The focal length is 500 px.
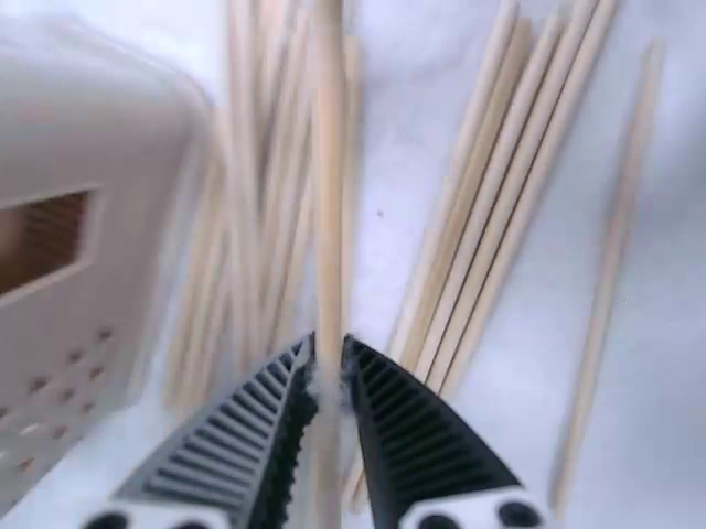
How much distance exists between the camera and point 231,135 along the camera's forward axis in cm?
16.5

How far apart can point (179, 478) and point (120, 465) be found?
166mm

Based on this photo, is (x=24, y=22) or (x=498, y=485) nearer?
(x=498, y=485)

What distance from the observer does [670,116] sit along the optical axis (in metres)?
0.15

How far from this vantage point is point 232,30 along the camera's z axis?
0.16 metres

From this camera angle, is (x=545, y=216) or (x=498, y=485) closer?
(x=498, y=485)

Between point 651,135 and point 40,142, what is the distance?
16.2cm

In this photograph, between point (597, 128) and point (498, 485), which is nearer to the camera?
point (498, 485)

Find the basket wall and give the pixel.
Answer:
[78,222]

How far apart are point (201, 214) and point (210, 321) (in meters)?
0.04

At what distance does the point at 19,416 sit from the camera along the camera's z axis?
0.453ft

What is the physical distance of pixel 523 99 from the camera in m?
0.15

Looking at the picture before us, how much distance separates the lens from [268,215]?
17.5 centimetres

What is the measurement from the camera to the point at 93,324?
0.16 meters

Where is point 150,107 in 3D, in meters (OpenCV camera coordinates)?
(-0.057, -0.044, 0.140)

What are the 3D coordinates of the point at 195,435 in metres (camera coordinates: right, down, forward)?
(-0.029, 0.032, 0.092)

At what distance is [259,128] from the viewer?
16.4 cm
